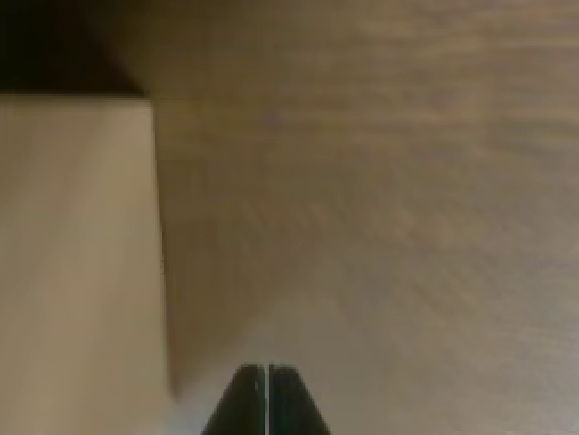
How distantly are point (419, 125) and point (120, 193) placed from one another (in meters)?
0.118

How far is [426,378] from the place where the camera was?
0.218 m

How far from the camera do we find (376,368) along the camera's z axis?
22.4 cm

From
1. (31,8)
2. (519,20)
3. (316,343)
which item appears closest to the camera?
(519,20)

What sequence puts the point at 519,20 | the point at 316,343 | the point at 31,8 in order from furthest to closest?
the point at 31,8 > the point at 316,343 > the point at 519,20

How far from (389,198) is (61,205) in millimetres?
118

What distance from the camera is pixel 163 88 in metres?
0.235

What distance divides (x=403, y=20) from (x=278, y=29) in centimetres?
4.6

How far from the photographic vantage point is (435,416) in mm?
219

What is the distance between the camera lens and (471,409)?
0.701 ft

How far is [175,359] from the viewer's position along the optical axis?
258mm

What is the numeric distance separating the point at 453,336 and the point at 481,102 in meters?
0.083

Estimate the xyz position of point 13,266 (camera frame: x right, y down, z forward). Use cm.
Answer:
(-9.2, 1.6, 18.9)

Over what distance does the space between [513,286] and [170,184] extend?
138 mm

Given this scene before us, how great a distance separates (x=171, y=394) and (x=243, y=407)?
0.653 ft

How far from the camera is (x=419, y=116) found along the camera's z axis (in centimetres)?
20.1

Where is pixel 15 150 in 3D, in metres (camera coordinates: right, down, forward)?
(-0.091, -0.022, 0.187)

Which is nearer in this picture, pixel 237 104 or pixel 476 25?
pixel 476 25

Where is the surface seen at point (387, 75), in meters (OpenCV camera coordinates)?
(0.034, -0.050, 0.202)

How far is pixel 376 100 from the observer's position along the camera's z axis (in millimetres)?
205

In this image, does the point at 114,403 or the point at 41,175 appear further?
the point at 114,403

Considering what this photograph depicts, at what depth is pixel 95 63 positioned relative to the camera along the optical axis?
245 millimetres

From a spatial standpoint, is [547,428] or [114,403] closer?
[547,428]
